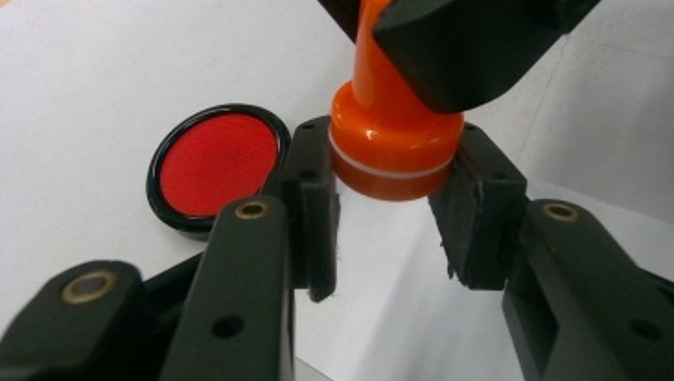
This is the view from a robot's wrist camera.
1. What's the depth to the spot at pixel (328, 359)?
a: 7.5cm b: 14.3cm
b: 14.3cm
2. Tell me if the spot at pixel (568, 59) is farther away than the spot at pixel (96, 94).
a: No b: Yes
a: No
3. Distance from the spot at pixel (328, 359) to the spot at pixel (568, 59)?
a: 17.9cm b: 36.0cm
a: 17.9cm
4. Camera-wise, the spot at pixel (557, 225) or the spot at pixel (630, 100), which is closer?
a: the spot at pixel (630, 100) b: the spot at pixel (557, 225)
b: the spot at pixel (557, 225)
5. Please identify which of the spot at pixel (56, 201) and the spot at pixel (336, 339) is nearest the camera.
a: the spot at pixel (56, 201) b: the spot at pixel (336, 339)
b: the spot at pixel (336, 339)
